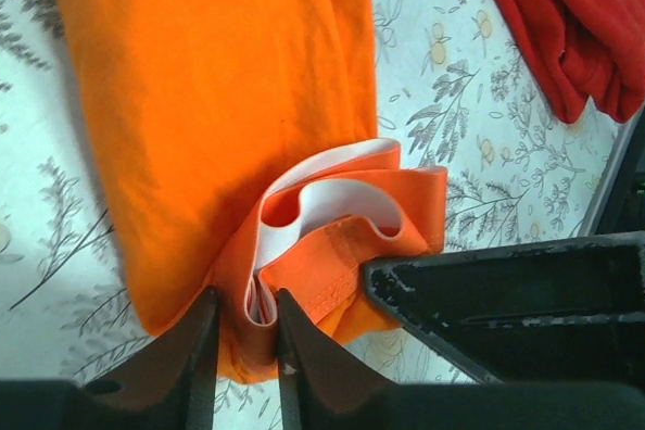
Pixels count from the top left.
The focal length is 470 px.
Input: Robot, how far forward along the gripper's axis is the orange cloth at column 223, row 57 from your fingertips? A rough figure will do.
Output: 60 millimetres
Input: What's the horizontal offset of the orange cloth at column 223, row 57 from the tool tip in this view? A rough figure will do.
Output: Left 8 millimetres
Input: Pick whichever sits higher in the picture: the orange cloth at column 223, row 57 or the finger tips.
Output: The orange cloth at column 223, row 57
